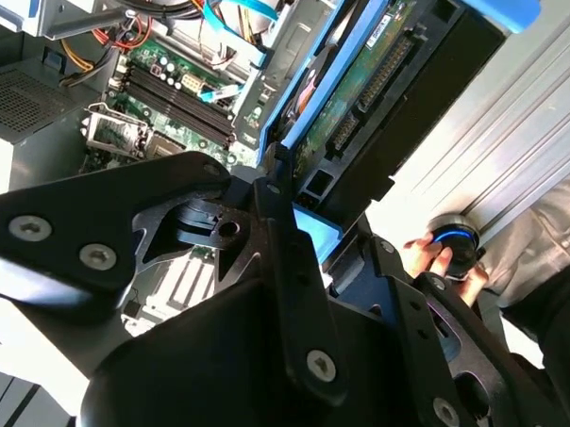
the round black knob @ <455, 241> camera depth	46.9 cm
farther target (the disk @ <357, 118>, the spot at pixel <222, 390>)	the disk @ <357, 118>
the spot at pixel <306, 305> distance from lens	7.7 cm
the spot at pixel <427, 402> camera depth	7.1 cm
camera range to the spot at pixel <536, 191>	45.8 cm
